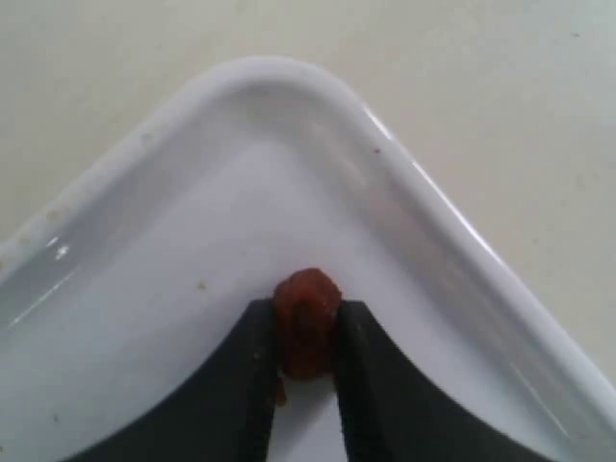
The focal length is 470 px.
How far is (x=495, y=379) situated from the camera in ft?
0.420

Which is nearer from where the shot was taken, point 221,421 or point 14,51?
point 221,421

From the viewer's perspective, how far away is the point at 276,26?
0.126 metres

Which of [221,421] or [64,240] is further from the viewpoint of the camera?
[64,240]

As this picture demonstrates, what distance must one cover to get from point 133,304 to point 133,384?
21mm

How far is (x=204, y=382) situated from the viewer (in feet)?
0.258

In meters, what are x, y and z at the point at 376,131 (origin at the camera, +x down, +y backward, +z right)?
(-0.020, -0.123, 0.018)

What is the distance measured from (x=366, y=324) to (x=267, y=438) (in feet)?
0.123

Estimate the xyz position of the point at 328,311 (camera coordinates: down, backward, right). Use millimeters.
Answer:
(23, -107, 5)

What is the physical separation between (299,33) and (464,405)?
10.9 cm

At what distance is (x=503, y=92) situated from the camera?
12.7 centimetres

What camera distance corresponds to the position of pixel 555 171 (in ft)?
0.419

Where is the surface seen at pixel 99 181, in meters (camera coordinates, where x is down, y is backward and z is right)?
(-0.008, -0.126, -0.055)

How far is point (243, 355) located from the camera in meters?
0.088

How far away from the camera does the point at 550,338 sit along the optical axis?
0.127m

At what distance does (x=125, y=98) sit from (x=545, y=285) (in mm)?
123

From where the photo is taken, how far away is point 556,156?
0.128 m

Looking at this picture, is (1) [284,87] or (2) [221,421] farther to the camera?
(1) [284,87]

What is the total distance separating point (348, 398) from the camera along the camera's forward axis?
4.07 inches

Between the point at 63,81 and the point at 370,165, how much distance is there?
84mm
